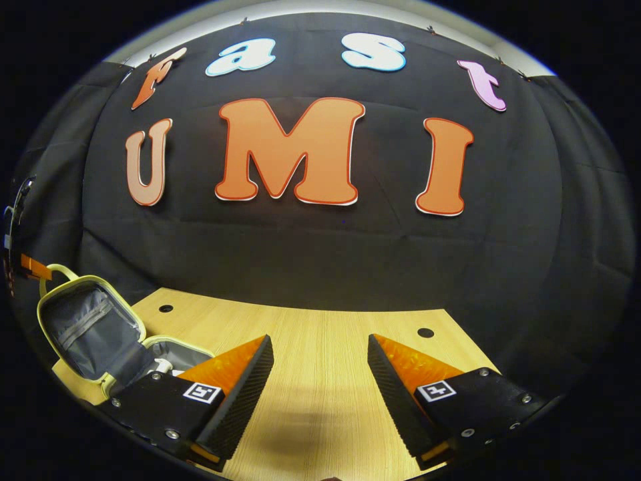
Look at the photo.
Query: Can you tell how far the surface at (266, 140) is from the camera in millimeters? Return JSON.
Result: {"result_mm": 413}
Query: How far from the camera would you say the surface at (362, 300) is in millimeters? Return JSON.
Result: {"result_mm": 582}
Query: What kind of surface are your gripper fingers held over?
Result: They are over a light wood-grain tabletop.
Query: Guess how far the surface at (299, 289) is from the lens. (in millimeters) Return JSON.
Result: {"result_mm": 573}
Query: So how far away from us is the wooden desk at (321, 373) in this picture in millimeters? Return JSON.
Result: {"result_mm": 363}
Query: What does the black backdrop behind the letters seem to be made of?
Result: Fabric
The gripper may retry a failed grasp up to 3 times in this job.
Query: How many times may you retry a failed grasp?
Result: Up to 3 times
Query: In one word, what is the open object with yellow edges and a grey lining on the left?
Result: Suitcase
